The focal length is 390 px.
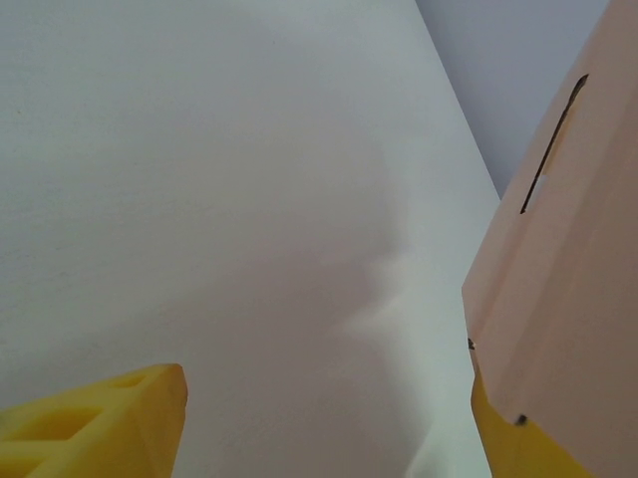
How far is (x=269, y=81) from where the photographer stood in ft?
0.948

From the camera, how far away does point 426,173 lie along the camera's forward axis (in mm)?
475

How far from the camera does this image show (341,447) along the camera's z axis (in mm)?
224

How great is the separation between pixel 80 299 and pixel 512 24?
2.565ft

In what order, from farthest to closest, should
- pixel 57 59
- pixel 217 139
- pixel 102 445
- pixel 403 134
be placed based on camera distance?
pixel 403 134
pixel 217 139
pixel 57 59
pixel 102 445

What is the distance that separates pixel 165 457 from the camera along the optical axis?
0.289 ft

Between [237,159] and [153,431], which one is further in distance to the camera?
[237,159]

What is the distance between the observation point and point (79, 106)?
17.1cm

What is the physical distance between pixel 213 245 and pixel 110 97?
0.086m

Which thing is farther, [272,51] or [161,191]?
[272,51]

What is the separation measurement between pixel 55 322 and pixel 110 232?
0.137 ft

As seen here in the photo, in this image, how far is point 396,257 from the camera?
0.348 m

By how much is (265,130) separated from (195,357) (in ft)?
0.515

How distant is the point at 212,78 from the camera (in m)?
0.243

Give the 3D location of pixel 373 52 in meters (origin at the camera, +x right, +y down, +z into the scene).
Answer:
(0.070, -0.227, 0.473)

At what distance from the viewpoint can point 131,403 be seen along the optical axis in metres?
0.073

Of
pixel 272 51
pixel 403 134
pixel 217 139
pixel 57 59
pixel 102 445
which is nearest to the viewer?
pixel 102 445

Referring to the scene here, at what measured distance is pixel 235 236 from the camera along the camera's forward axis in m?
0.216

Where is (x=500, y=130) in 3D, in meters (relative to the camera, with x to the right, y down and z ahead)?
(0.340, -0.198, 0.712)

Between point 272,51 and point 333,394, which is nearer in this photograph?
point 333,394

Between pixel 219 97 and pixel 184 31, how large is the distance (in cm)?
4.4

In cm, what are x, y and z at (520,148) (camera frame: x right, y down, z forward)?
(36.9, -16.2, 69.8)

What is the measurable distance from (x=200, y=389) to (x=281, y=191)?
0.133 m
